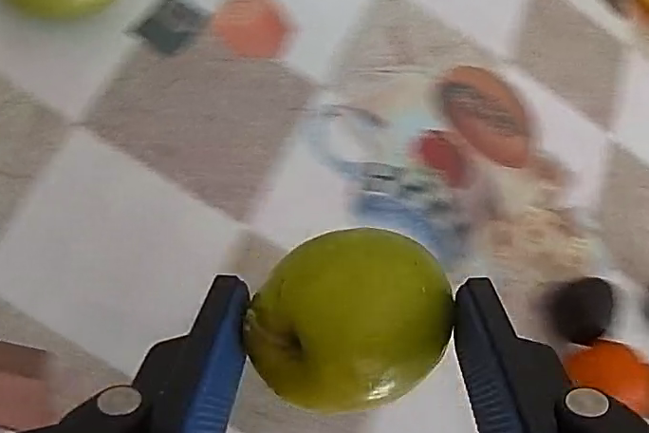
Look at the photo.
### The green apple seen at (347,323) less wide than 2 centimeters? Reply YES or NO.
NO

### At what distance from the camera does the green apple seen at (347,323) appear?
Estimated at 10.0 centimeters.

